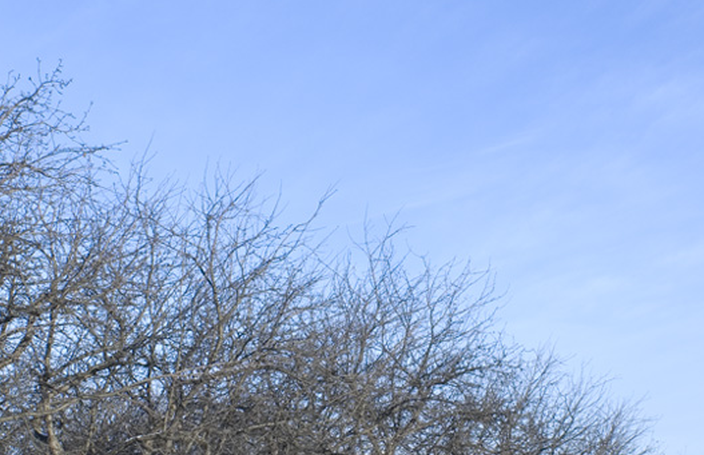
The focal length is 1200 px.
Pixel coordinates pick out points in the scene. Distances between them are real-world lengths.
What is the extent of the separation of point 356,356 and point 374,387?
7.46ft

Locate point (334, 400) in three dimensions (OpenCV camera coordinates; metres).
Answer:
(-0.36, 3.57, 24.61)

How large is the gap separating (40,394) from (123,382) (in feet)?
7.72

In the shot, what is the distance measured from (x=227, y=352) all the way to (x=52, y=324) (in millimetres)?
5743

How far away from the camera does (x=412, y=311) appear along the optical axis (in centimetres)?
3048

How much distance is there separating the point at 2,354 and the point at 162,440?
14.3 ft

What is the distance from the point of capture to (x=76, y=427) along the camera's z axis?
84.8 ft

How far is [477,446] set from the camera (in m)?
28.8

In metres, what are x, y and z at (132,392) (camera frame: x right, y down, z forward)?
(-4.15, 3.15, 22.85)

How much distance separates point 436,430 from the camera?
29.6 metres

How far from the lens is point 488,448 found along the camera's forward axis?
30813mm

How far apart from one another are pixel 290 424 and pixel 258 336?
2455 mm

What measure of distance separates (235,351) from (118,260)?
12.5 ft

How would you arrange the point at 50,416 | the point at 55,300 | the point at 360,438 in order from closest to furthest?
1. the point at 55,300
2. the point at 50,416
3. the point at 360,438

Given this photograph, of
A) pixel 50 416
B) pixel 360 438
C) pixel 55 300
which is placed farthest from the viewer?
pixel 360 438

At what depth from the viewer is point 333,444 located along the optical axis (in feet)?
84.5

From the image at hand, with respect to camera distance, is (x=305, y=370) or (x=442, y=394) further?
(x=442, y=394)

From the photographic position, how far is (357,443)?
2691cm

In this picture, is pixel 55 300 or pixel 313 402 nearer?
pixel 55 300

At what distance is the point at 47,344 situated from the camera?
73.8 feet

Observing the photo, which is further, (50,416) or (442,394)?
(442,394)

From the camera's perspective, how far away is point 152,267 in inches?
899

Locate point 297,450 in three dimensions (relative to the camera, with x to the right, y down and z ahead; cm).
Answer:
(-112, 454, 2436)
